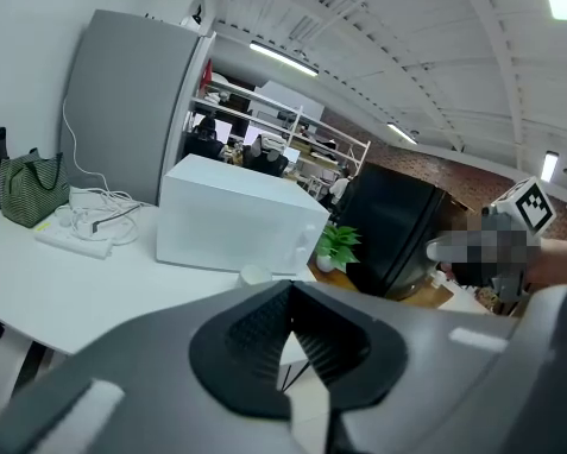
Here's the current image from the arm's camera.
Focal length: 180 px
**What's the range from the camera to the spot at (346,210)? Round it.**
32 in from the camera.

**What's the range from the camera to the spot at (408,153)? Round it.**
154 in from the camera.

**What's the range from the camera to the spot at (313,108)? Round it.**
149 in from the camera.

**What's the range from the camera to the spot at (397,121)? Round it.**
136 in from the camera.

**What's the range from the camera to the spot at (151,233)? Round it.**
20 in from the camera.

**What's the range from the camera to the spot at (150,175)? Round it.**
25 in from the camera.

